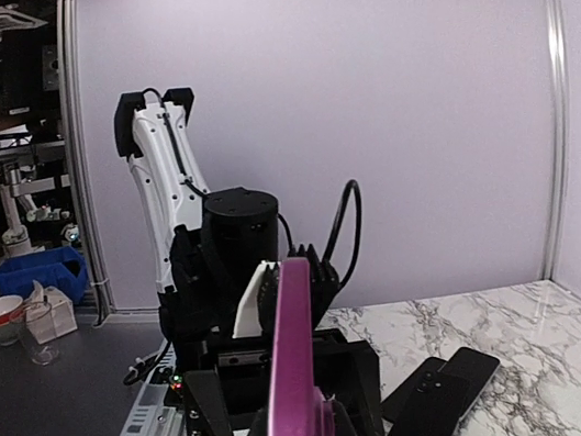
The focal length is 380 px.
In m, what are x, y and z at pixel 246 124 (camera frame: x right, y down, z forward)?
(-0.081, -0.171, 0.679)

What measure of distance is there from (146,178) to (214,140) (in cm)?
23.4

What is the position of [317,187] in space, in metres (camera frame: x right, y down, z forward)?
(0.052, -0.058, 0.714)

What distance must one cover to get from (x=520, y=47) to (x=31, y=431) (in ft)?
3.680

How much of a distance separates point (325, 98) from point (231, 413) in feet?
1.894

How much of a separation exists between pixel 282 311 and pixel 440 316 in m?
0.650

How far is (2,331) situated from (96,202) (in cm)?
32.7

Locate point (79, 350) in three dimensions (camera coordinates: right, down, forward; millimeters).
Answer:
(-389, 241, 593)

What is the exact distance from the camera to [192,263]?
33.9 centimetres

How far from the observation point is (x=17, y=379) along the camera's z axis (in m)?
0.491

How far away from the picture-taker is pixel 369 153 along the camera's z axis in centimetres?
70.4

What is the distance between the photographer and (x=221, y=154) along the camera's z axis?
27.12 inches

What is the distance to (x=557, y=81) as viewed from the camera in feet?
2.206

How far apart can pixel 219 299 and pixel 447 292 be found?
629 mm

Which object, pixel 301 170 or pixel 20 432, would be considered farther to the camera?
pixel 301 170

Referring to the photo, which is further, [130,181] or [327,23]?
[130,181]

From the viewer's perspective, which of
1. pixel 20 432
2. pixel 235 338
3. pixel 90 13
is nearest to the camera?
pixel 235 338

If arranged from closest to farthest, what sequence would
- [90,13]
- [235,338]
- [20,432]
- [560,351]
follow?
[235,338] → [20,432] → [560,351] → [90,13]

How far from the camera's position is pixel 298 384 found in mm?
69

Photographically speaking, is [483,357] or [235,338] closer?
[235,338]

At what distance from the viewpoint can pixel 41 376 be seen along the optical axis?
1.671ft

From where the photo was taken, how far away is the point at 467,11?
0.639 meters

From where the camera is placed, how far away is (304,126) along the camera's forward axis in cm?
68.6
